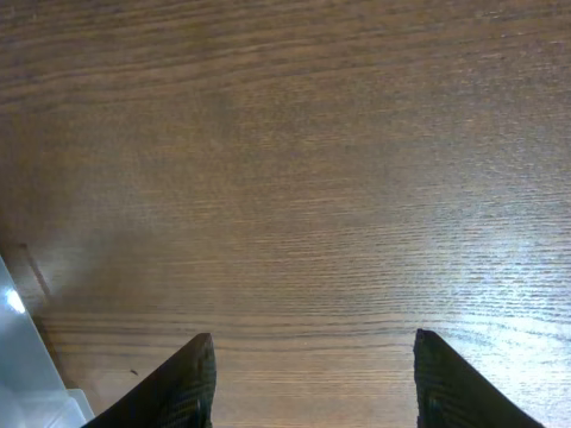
Prompt: Work out which of point x=337, y=252 and point x=317, y=401 is closer to the camera.
Response: Point x=337, y=252

Prompt: For this image, determine the depth of point x=444, y=157.
Response: ~0.19 meters

Prompt: Please report the distance between the lens and point x=57, y=371.
Response: ~0.29 meters

Prompt: Find the depth of point x=207, y=382.
Response: ~0.09 meters

Prompt: How far from point x=337, y=252 is point x=317, y=401?
Response: ~0.12 meters

Prompt: Give me the depth of point x=343, y=225.
Response: ~0.22 meters

